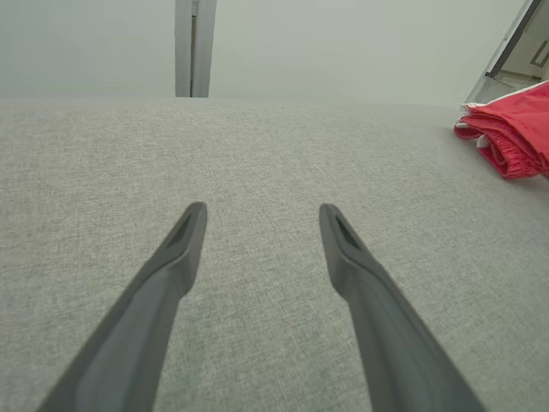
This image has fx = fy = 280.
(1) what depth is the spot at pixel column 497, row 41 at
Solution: 35.7 inches
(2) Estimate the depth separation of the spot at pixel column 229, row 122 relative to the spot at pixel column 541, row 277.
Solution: 2.6 inches
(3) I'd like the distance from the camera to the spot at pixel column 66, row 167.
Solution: 7.0 inches
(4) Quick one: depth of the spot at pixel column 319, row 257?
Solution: 6.7 inches
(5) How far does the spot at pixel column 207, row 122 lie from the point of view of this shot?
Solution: 10.6 inches
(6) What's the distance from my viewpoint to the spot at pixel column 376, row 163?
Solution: 10.8 inches
